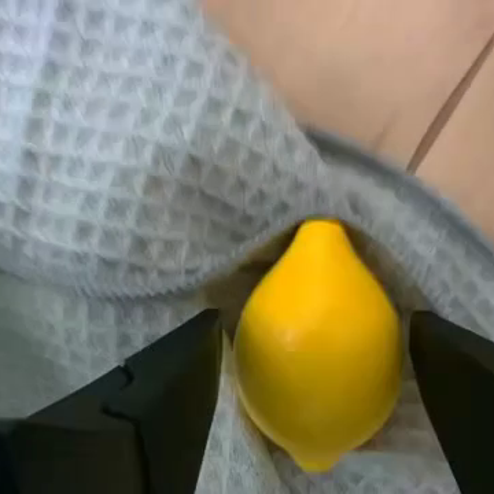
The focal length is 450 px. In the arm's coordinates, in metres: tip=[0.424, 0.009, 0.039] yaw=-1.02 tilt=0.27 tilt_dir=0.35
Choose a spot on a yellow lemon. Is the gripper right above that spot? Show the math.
Yellow lemon: pixel (316, 342)
Going straight down, the gripper lands at: (318, 328)
Gap right in the image ≈ -0.002 m
Gap up in the image ≈ -0.001 m
Image right, in the arm's axes = (cos(yaw), sin(yaw)) = (cos(-1.02), sin(-1.02)) = (0.523, -0.852)
Image up, in the arm's axes = (-sin(yaw), cos(yaw)) = (0.852, 0.523)
Move = gap right · image right + gap up · image up = -0.002 · (0.523, -0.852) + (-0.001) · (0.852, 0.523) = (-0.002, 0.001) m
Goal = tip + move = (0.424, 0.009) + (-0.002, 0.001) = (0.422, 0.010) m
Distance to move = √((-0.002)² + 0.001²) = 0.002 m
Lined up (within 0.02 m)? 0.002 < 0.02, so yes
